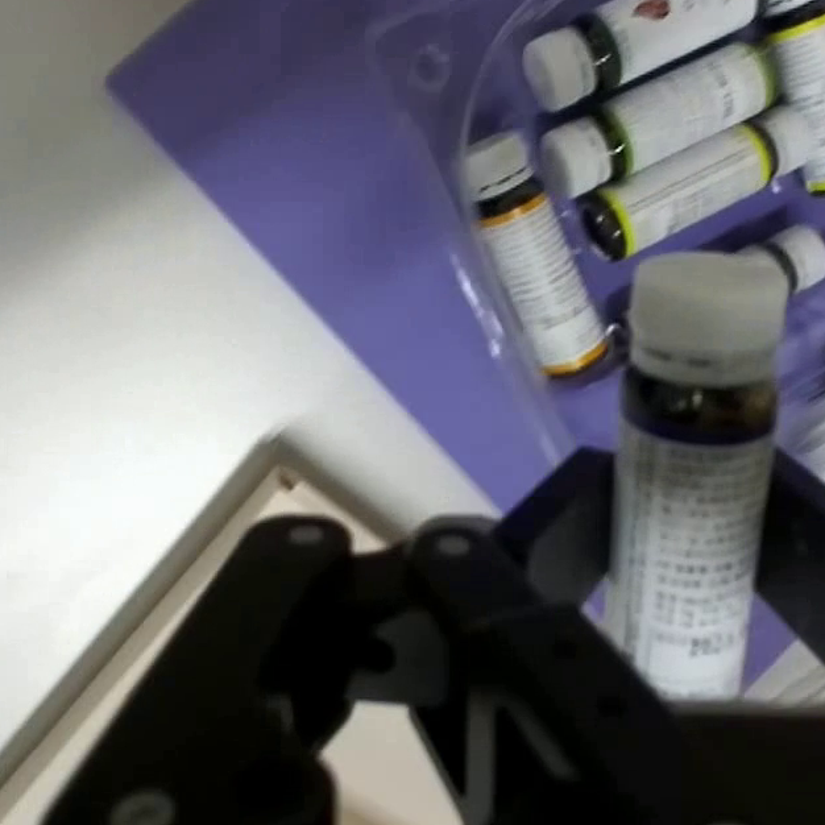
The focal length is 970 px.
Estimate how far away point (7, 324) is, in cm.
28.0
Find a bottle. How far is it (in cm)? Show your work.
Position in the image: (523, 237)
Edge pixels: (482, 141), (581, 371)
Size in pixels = sqrt((581 - 482)^2 + (371 - 141)^2) = 250 px
True size: about 8.2 cm
Depth = focal length * true size / size in pixels = 970 * 8.2 / 250 = 31.8 cm
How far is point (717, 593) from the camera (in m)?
0.15
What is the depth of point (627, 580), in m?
0.16
